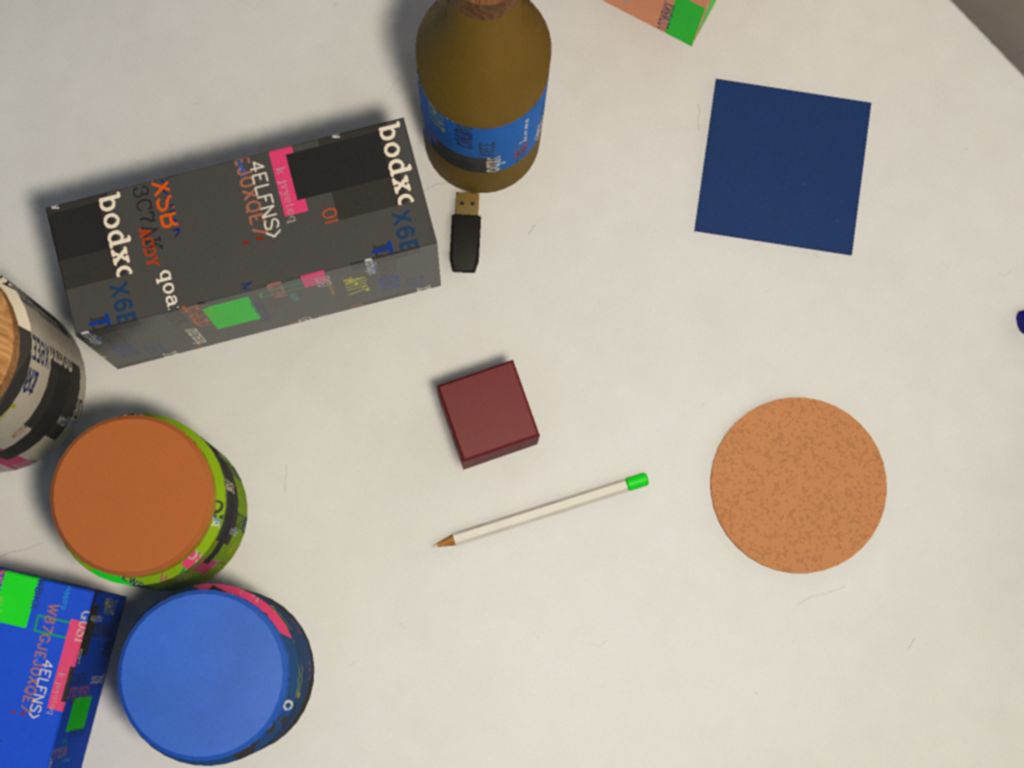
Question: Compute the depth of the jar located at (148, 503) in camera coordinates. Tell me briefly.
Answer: Along the camera's viewing axis, the jar located at (148, 503) is 788 mm out.

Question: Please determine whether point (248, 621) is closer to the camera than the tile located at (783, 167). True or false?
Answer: true

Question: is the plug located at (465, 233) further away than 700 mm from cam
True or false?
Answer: true

